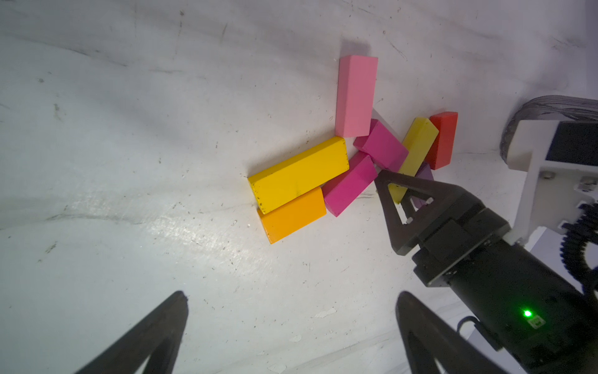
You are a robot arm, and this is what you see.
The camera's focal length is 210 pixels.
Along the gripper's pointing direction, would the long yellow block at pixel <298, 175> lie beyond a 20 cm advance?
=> Nope
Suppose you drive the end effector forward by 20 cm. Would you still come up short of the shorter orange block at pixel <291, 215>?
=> Nope
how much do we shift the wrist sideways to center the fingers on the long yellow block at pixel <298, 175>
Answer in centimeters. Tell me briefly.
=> 0.3 cm to the right, roughly.
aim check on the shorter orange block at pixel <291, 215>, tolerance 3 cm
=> Yep
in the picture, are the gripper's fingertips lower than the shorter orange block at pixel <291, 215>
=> Yep.
